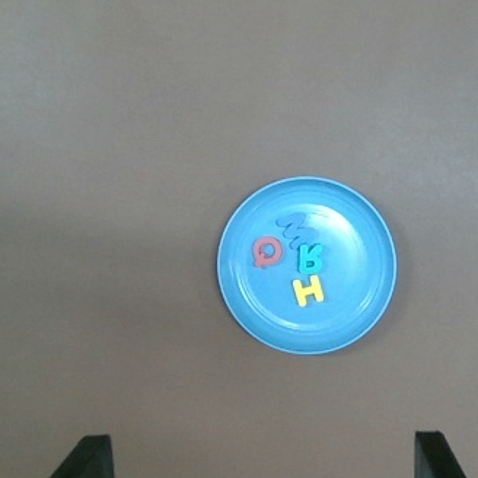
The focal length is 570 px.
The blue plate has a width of 7.8 inches.
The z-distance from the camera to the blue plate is 25.4 inches.
